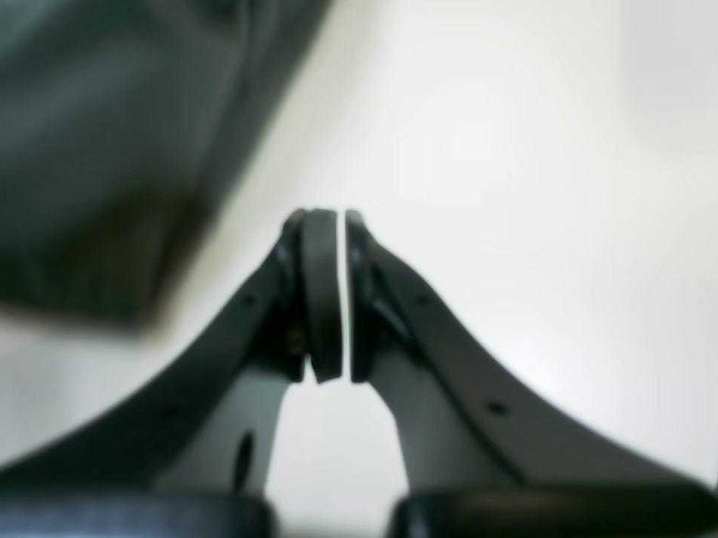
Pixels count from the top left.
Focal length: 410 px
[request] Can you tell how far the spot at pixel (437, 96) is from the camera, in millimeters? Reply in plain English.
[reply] From the viewpoint of this photo, the spot at pixel (437, 96) is 204 mm away.
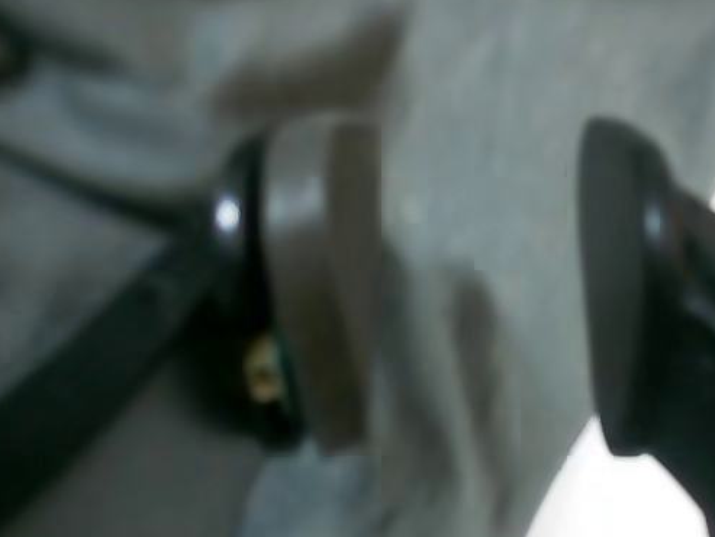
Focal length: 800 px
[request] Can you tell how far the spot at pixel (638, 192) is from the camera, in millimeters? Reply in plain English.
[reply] From the viewpoint of this photo, the spot at pixel (638, 192) is 85 mm away.
